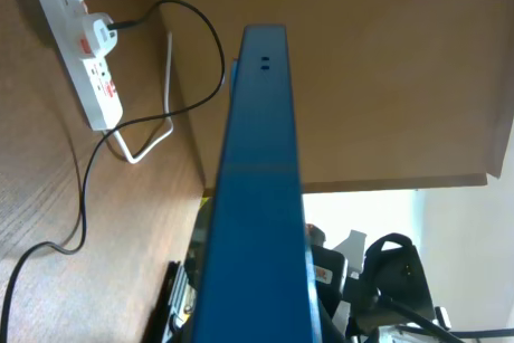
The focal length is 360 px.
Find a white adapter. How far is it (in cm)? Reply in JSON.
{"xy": [86, 40], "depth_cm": 42.4}
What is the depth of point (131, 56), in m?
0.642
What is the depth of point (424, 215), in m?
2.882
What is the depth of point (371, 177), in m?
0.990
